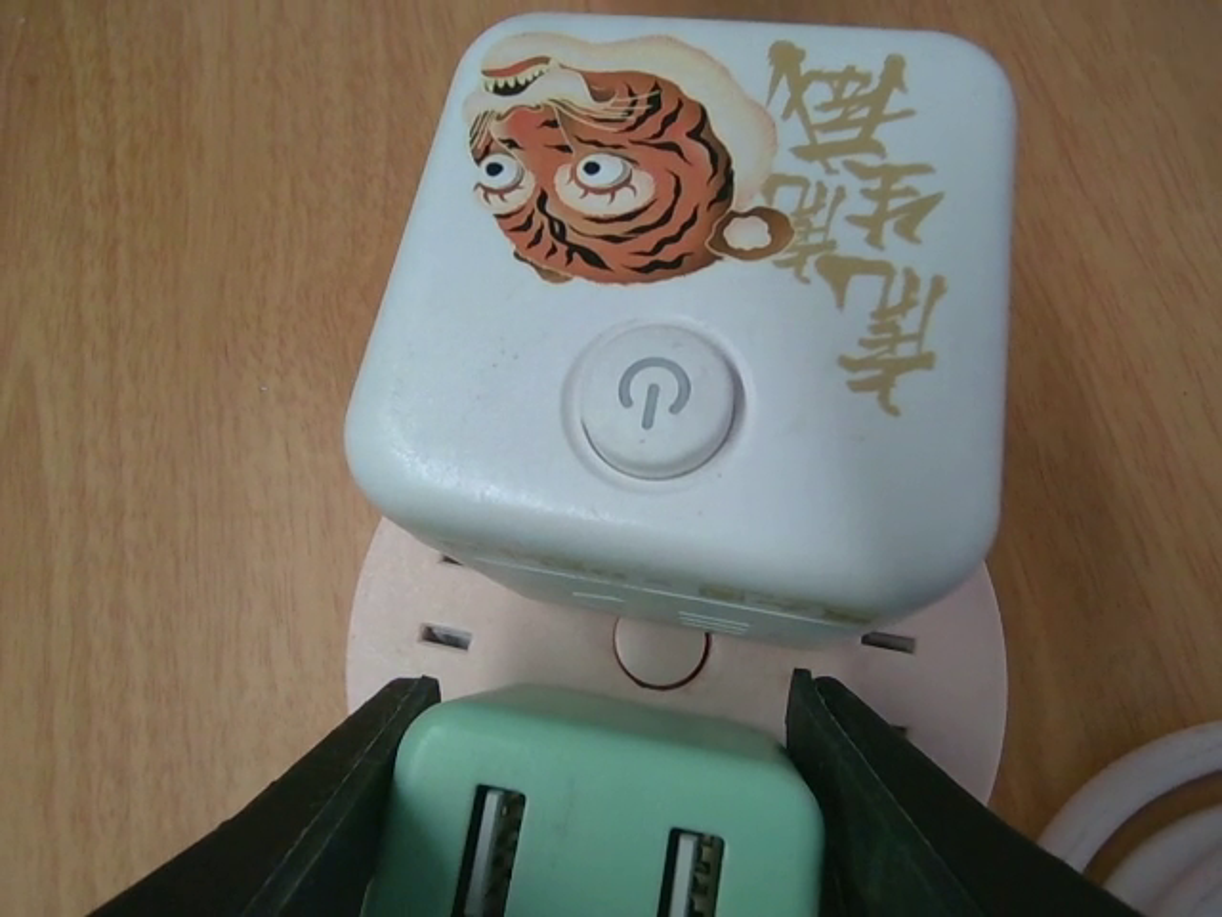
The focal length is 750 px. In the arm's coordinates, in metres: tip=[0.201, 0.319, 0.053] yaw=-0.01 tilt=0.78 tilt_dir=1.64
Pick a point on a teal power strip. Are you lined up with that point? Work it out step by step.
Teal power strip: pixel (545, 801)
Spot straight below the gripper: (610, 719)
Error right in the image ≈ -0.003 m
Error up in the image ≈ -0.006 m
Image right, in the arm's axes = (cos(yaw), sin(yaw)) = (cos(-0.01), sin(-0.01)) = (1.000, -0.010)
Image up, in the arm's axes = (-sin(yaw), cos(yaw)) = (0.010, 1.000)
Move = error right × image right + error up × image up = -0.003 × (1.000, -0.010) + (-0.006) × (0.010, 1.000) = (-0.003, -0.006) m
New position = tip + move = (0.201, 0.319) + (-0.003, -0.006) = (0.198, 0.313) m
Length of the move = √((-0.003)² + (-0.006)²) = 0.007 m
Lined up (within 0.02 m)? 0.007 < 0.02, so yes
